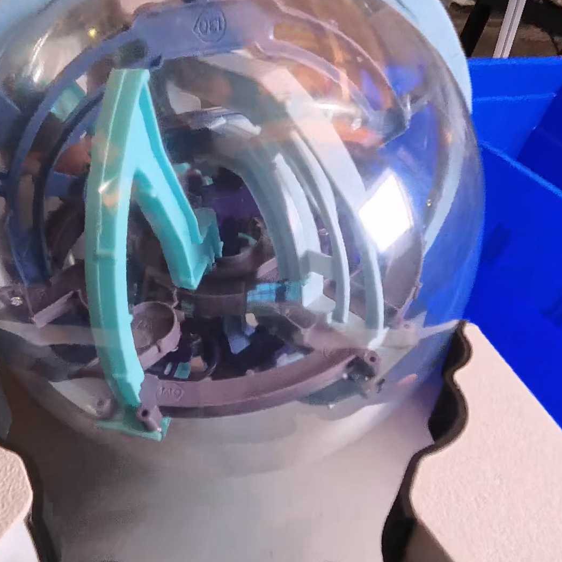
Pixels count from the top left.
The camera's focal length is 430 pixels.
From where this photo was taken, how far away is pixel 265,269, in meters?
0.102 meters.

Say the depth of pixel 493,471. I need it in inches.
3.0 inches.

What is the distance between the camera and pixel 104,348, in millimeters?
88 millimeters.

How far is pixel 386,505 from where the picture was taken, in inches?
7.5 inches.

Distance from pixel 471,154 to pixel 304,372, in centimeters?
6.8 centimeters.

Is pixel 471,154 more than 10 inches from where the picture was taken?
No.

